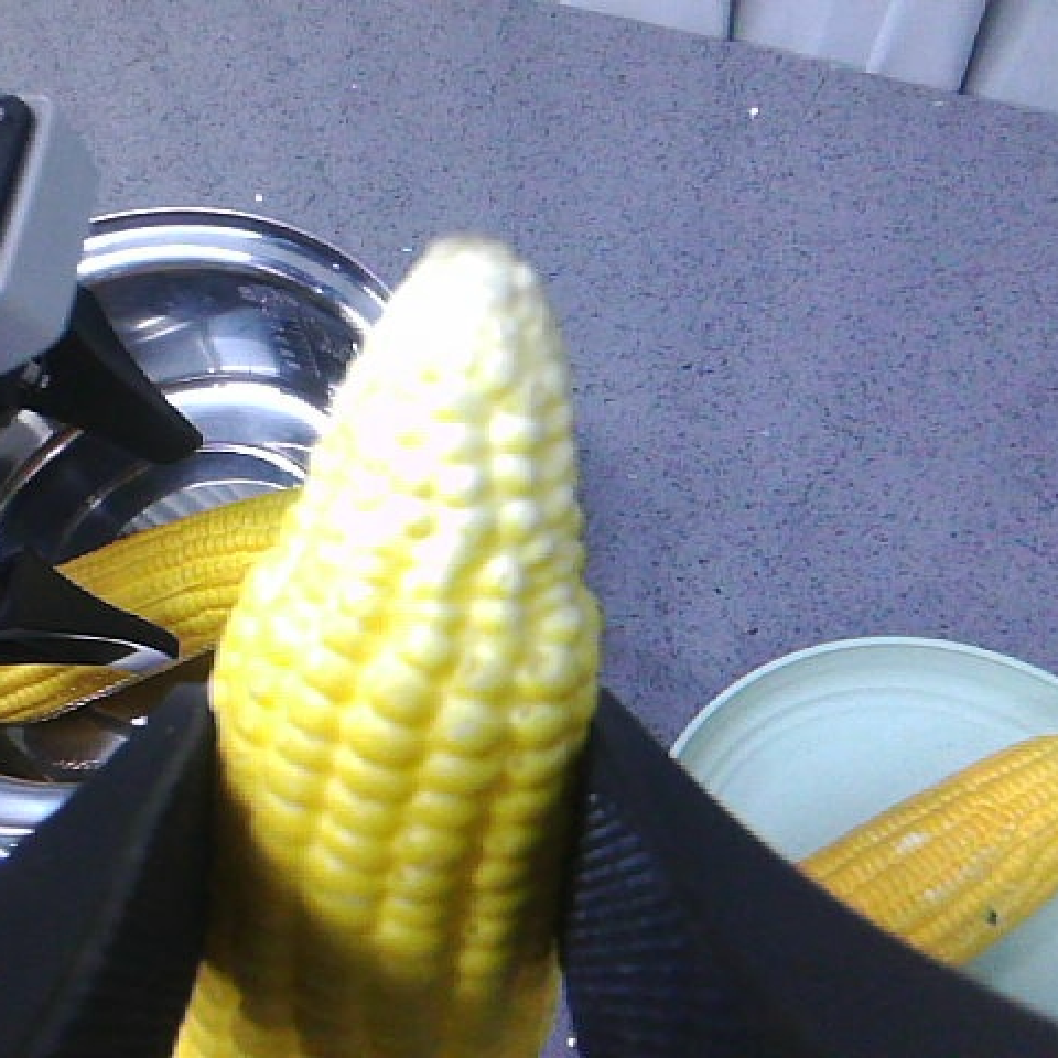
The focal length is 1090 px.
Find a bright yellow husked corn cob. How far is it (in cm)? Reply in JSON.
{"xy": [411, 651], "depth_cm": 9.5}
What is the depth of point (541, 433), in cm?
9.7
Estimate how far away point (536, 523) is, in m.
0.096
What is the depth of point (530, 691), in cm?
9.7
